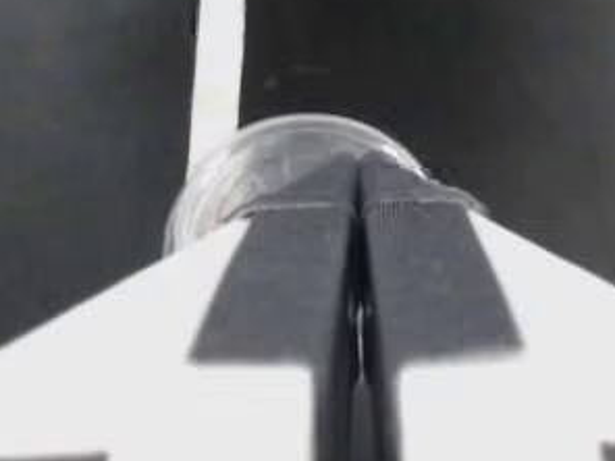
How far is the point at column 591, row 187 from where the picture was taken?
Options: 9.9 inches | 16.3 inches | 6.0 inches
Answer: 9.9 inches
How far is the point at column 262, row 9 from where the picture was taken?
Options: 5.7 inches | 10.5 inches
Answer: 10.5 inches
How far is the point at column 543, row 152 from where the picture was taken?
Options: 10.0 inches | 28.9 inches | 49.2 inches | 17.0 inches
Answer: 10.0 inches
How far is the point at column 453, row 55 from where the picture was taken?
Options: 6.6 inches | 4.3 inches | 10.3 inches | 2.8 inches
Answer: 10.3 inches
How far is the point at column 100, row 252 from where the picture was taken?
Options: 18.0 inches | 9.7 inches | 5.2 inches
Answer: 9.7 inches
How far is the point at column 25, row 7 from where the picture was taken?
Options: 10.5 inches | 6.8 inches | 16.2 inches
Answer: 10.5 inches
depth from camera for the point at column 441, row 152
Options: 4.6 inches | 10.0 inches
Answer: 10.0 inches
